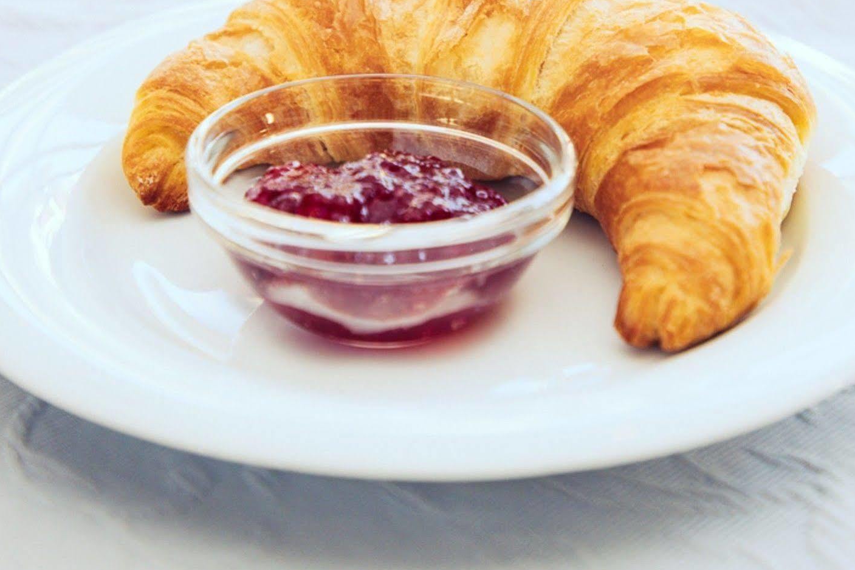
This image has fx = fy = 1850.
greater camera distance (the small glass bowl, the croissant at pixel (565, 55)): the croissant
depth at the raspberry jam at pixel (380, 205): 368 millimeters
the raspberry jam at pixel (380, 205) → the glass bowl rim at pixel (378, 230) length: 23 millimeters
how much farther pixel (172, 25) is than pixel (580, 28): 84 millimeters
